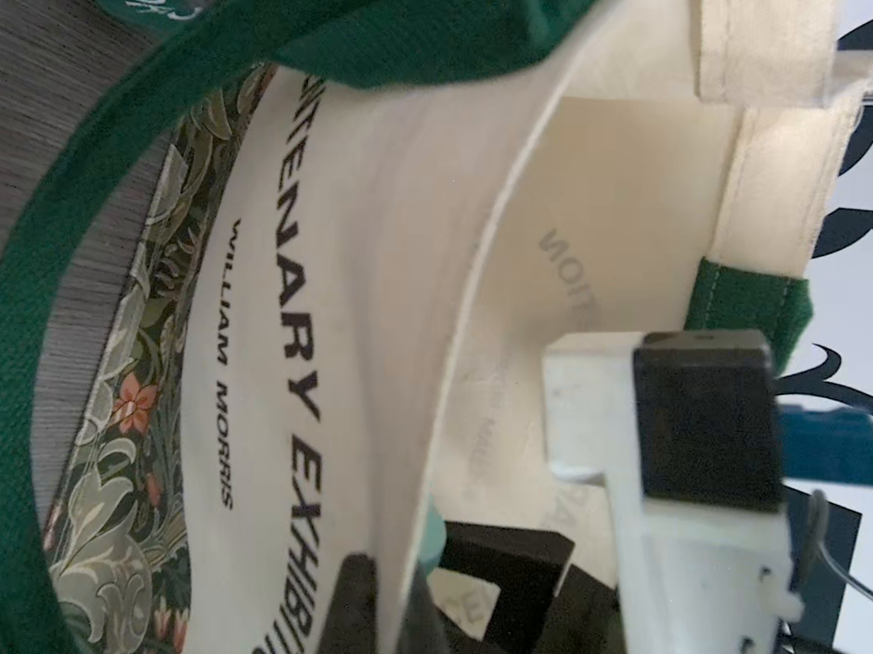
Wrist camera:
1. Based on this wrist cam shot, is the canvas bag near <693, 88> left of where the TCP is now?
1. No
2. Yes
1
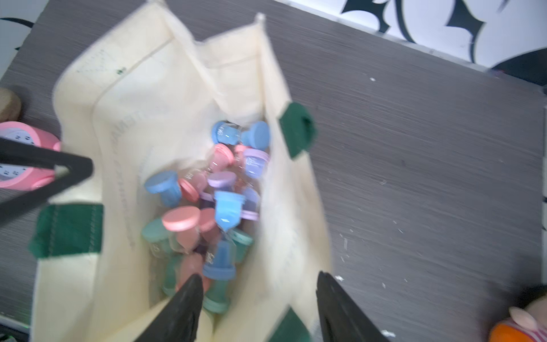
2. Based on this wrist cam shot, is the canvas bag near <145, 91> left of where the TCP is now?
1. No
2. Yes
2
